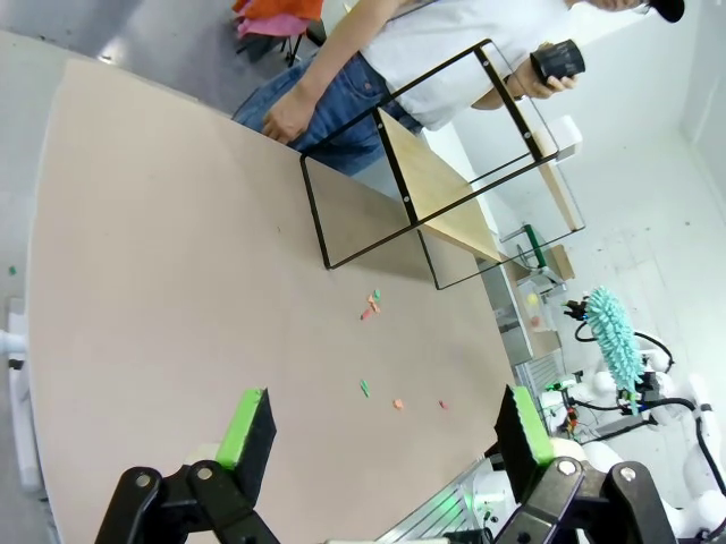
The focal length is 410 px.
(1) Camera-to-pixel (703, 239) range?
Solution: 312.5 cm
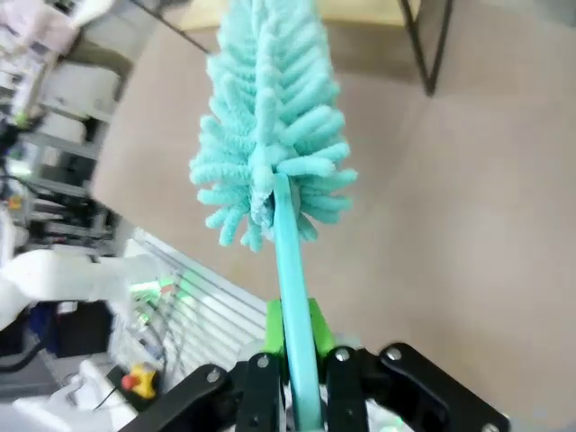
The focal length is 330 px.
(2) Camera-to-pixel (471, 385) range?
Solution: 34.1 cm
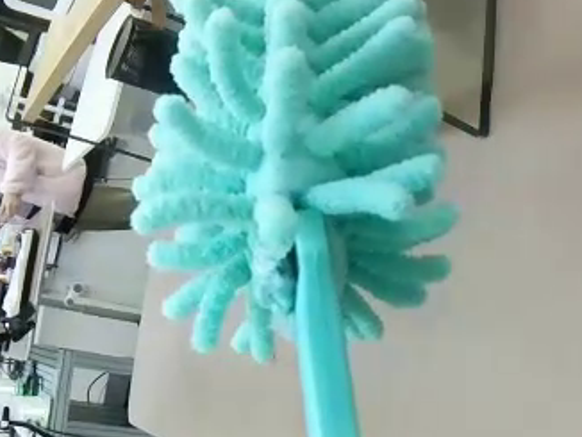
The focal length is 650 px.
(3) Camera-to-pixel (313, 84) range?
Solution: 15.0 cm
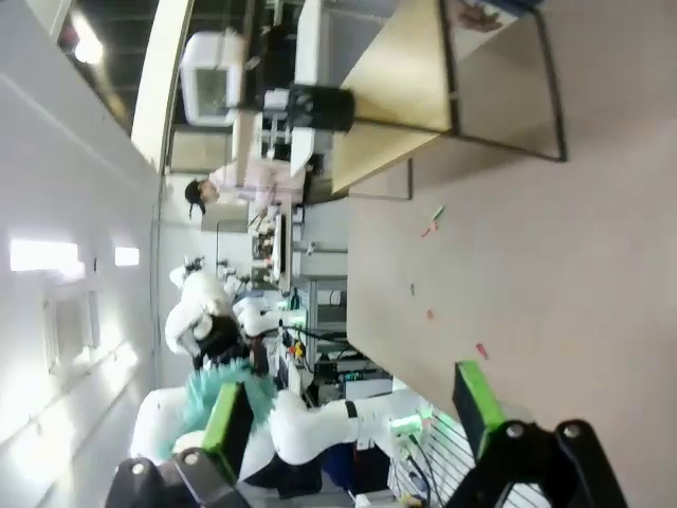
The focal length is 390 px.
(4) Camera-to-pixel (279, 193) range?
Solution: 225.4 cm
